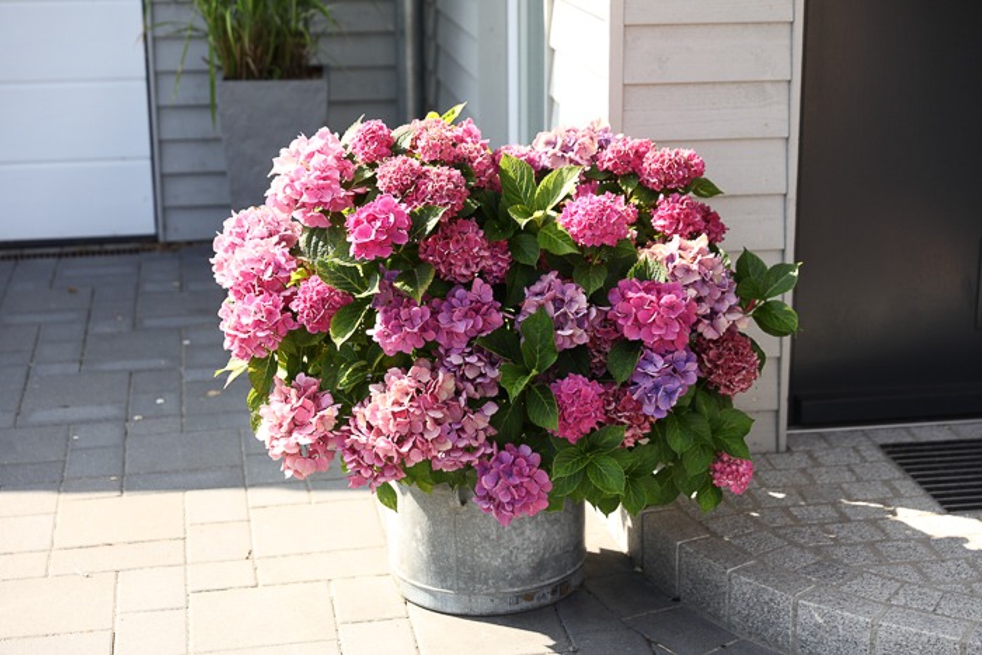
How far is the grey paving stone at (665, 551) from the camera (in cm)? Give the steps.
Edges: (683, 512), (648, 577)
Real size ≈ 17.4 cm
Size in the image = sqrt((683 - 648)^2 + (577 - 512)^2) = 74 px
Focal length ≈ 1430 px
Depth = focal length * real size / size in the image = 1430 * 17.4 / 74 = 336.2 cm
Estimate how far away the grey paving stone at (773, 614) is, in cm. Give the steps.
Edges: (727, 574), (796, 654)
Real size ≈ 23.1 cm
Size in the image = sqrt((796 - 727)^2 + (654 - 574)^2) = 106 px
Depth = focal length * real size / size in the image = 1430 * 23.1 / 106 = 311.6 cm
